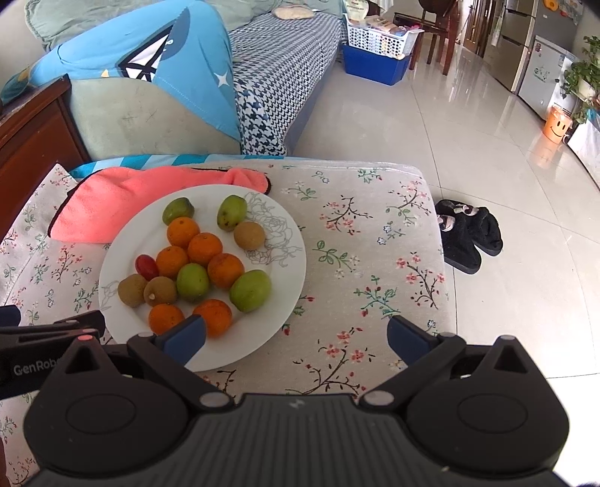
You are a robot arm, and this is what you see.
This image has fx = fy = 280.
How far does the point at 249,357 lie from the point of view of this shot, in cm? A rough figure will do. Looks like 21 centimeters.
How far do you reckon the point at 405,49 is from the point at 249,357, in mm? Just about 1680 millimeters.
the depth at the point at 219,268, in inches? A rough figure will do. Somewhere near 9 inches.
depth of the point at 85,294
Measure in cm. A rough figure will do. I'd say 24 centimeters.
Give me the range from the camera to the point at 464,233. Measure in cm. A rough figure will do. Around 62 centimeters.
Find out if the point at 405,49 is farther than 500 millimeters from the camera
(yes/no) Yes
